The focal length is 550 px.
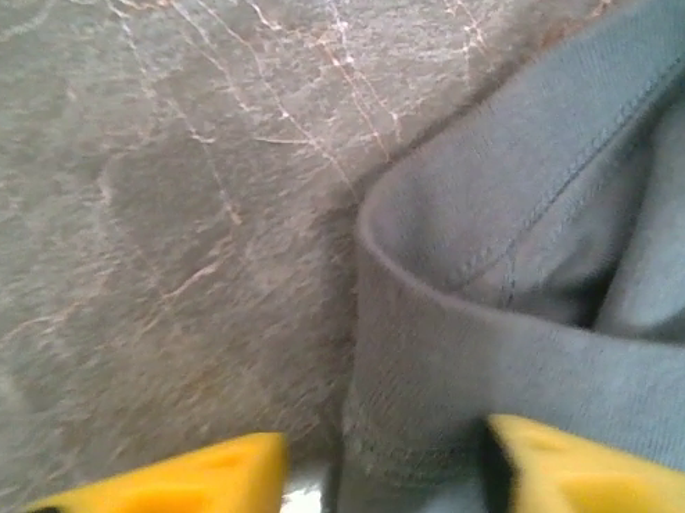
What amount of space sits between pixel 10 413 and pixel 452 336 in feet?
0.228

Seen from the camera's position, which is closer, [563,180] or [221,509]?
[221,509]

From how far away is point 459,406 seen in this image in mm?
89

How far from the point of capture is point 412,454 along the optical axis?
92 millimetres

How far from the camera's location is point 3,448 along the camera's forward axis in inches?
3.44

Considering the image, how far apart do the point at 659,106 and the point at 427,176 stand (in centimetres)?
4.8

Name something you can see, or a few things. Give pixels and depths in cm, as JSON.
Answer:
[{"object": "t-shirt", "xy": [416, 380], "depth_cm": 8.9}]

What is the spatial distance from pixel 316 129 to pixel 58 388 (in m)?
0.059

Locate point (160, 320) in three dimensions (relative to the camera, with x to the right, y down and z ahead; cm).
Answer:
(-3.0, 1.0, 9.1)

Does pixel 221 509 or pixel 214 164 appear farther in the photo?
pixel 214 164

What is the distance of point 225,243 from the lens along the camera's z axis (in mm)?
92

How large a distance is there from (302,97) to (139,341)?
0.048m

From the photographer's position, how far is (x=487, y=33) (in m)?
0.099

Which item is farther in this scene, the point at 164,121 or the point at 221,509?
the point at 164,121

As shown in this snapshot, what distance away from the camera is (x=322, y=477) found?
0.101 m

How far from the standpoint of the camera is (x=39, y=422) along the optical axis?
0.289 ft

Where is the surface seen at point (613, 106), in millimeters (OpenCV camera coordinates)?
(50, -28, 96)

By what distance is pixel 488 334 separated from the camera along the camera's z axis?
86 millimetres
